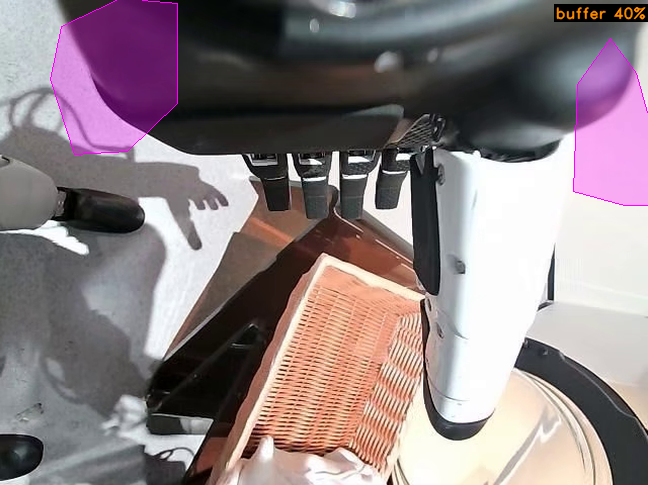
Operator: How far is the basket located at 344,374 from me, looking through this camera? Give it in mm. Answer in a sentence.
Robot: The basket located at 344,374 appears at a camera distance of 427 mm.
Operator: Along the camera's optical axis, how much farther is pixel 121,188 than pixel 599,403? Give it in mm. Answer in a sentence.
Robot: Along the optical axis, pixel 121,188 is offset behind pixel 599,403 by 104 mm.
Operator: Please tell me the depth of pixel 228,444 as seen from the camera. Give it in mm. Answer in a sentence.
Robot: In this image, the depth of pixel 228,444 is roughly 329 mm.
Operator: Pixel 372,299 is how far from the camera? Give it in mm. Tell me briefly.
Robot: In camera coordinates, pixel 372,299 has a depth of 418 mm.
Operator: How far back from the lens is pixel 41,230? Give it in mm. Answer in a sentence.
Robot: From where the picture was taken, pixel 41,230 is about 483 mm away.
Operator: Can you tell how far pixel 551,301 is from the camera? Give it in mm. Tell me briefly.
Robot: From the lens, pixel 551,301 is about 1521 mm away.
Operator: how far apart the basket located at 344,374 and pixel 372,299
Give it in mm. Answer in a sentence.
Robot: The distance from the basket located at 344,374 to pixel 372,299 is 105 mm.
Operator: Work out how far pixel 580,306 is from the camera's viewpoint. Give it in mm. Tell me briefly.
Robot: The photo places pixel 580,306 at a depth of 1433 mm.
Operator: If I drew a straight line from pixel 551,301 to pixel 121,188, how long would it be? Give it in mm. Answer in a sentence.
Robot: The real-world distance between pixel 551,301 and pixel 121,188 is approximately 1715 mm.
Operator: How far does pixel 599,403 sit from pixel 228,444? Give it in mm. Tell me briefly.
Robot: The Euclidean distance from pixel 228,444 to pixel 599,403 measures 470 mm.
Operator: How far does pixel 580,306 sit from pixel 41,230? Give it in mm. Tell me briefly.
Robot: Pixel 41,230 and pixel 580,306 sit about 1806 mm from each other.
